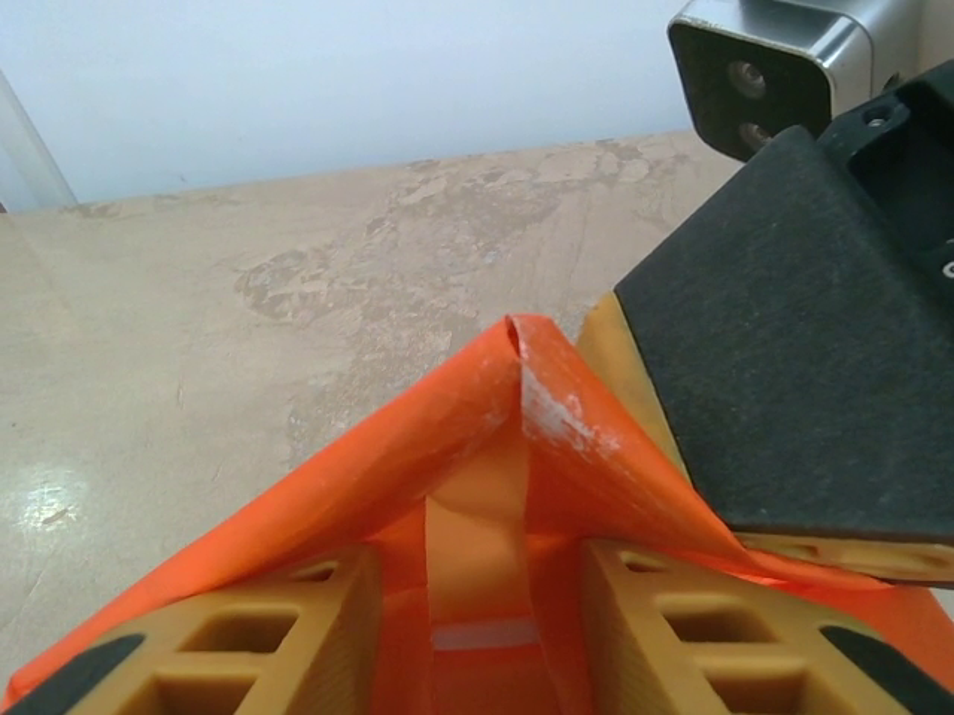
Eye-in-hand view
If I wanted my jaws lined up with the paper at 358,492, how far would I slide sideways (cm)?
1.6cm left.

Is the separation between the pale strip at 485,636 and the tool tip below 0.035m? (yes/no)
yes

